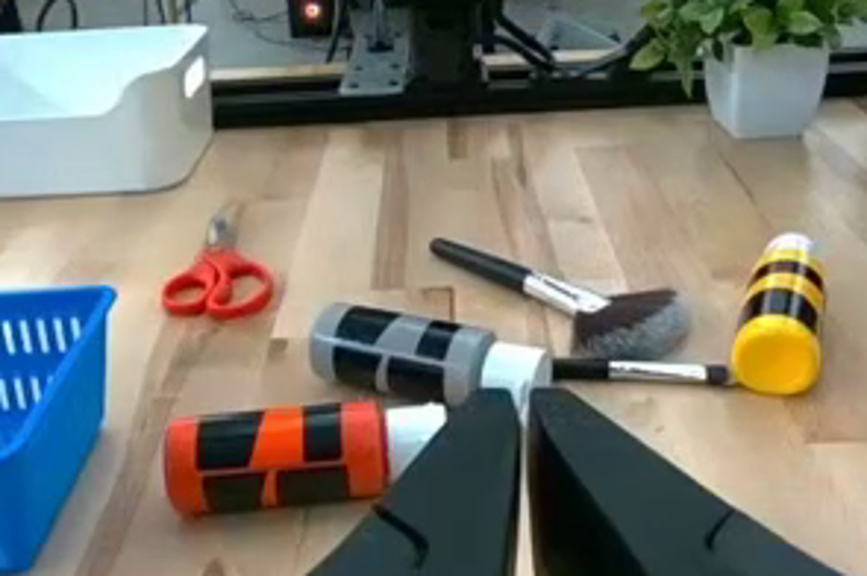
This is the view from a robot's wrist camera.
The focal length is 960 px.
### Would pushing the handle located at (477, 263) to the right, as seen from the camera, move it toward the bottle located at (777, 327)?
yes

### If the image were rotated 180 degrees, which side of the handle would the bottle located at (777, 327) be on, right or left?
left

